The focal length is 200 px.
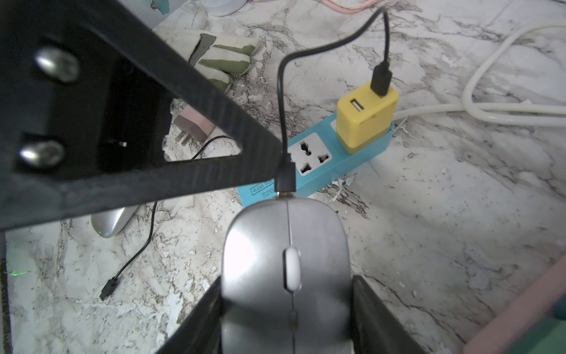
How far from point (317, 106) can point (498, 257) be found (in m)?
0.21

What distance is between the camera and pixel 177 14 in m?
0.42

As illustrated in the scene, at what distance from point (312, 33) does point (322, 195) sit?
24.1cm

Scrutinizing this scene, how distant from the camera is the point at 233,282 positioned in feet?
0.24

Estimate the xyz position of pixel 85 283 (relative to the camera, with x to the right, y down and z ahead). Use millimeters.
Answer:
(-233, 117, 232)

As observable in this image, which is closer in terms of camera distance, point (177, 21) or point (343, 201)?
point (343, 201)

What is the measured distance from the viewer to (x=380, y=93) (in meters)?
0.14

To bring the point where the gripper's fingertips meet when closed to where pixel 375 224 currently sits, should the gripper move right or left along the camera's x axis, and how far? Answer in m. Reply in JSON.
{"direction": "right", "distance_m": 0.083}

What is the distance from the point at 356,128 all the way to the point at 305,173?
0.191 ft

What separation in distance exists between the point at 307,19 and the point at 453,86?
0.744 ft

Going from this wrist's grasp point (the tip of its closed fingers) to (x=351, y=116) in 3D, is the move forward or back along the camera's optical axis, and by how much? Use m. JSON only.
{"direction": "forward", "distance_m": 0.051}

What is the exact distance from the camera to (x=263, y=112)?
0.26 m

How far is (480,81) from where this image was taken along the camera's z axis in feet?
0.69

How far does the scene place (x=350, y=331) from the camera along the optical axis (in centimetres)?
7.6

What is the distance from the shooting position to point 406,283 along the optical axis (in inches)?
6.32

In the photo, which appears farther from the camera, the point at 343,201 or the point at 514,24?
the point at 514,24

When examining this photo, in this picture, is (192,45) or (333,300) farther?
(192,45)

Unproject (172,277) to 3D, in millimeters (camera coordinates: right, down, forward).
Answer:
(-118, 100, 209)

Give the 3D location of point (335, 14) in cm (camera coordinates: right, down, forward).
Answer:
(7.9, -23.2, 30.4)

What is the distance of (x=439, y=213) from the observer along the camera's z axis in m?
0.17

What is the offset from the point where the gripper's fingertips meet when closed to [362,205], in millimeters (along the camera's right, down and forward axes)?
(74, -24, 95)

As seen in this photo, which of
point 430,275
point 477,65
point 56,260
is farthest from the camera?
point 56,260

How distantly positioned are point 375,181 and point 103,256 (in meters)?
0.32

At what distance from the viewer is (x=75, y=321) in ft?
0.71

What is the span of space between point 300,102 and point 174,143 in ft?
0.61

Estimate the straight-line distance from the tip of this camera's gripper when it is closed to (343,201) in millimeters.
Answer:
119

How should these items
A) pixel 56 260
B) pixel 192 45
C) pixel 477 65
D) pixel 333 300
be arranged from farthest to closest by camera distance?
pixel 192 45
pixel 56 260
pixel 477 65
pixel 333 300
